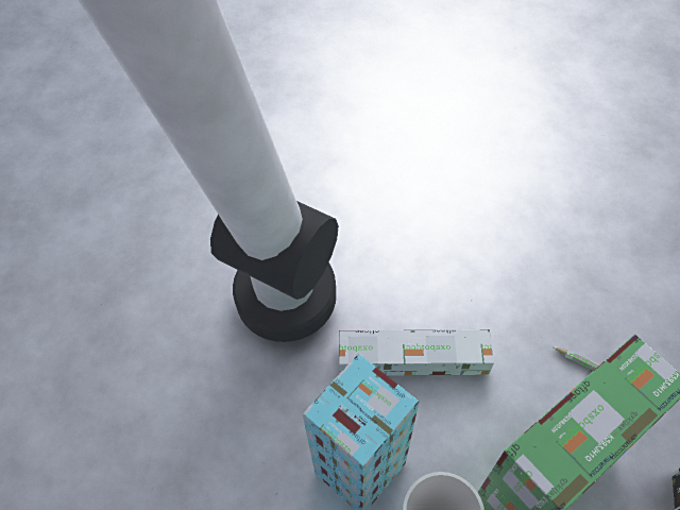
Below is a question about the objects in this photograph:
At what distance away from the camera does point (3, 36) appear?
1128 mm

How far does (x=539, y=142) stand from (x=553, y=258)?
19.4 cm

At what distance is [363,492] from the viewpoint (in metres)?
0.63

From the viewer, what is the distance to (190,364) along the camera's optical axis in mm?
818

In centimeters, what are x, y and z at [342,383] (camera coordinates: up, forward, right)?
(-11.0, 59.2, 0.2)

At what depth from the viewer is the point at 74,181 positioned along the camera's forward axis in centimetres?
96.7

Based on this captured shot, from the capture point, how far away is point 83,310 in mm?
859

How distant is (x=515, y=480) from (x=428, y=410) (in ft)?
0.73

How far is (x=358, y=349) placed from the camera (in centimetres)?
78.6

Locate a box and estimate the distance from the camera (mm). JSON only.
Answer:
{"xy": [420, 351], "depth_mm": 783}

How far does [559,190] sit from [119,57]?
678mm

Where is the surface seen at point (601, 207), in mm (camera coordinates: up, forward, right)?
(63, 923, 351)

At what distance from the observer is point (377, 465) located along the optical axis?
23.91 inches

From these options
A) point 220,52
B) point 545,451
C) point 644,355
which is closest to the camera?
point 220,52

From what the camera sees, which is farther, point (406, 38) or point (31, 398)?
point (406, 38)

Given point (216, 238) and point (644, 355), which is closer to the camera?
point (644, 355)

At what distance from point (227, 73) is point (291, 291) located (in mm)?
304

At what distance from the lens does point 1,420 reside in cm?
78.8
